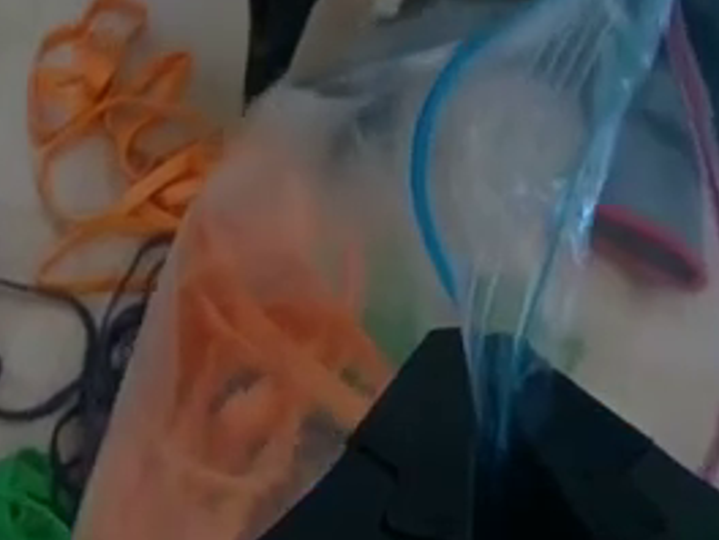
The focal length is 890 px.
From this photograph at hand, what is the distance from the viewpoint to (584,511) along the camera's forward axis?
63 mm

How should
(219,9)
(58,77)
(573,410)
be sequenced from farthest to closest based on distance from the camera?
(219,9)
(58,77)
(573,410)

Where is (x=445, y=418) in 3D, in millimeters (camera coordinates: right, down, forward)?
(8, 13, 79)

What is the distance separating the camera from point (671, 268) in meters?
0.425

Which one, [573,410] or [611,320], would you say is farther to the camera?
[611,320]

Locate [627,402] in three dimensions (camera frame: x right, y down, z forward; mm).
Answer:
(120, 59, 396)

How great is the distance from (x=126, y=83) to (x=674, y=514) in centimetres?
32.8

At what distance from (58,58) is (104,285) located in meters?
0.096

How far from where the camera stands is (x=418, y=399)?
0.083m

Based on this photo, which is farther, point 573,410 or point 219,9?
point 219,9

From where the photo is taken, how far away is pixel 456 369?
91mm

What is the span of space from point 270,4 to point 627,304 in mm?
220

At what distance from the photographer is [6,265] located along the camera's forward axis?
311mm

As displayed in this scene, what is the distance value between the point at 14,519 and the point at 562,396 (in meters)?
0.237

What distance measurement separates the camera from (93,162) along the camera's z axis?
1.109 ft

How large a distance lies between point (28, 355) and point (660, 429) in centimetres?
26.8

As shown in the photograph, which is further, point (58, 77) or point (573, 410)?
point (58, 77)

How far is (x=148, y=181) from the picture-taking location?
1.117ft

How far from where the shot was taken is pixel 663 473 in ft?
0.224

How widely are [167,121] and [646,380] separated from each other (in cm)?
24.1

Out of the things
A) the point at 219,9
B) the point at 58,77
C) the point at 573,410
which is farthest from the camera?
the point at 219,9

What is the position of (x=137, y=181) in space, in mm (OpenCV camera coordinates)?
(-85, -34, 340)

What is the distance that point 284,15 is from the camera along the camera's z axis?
321 mm
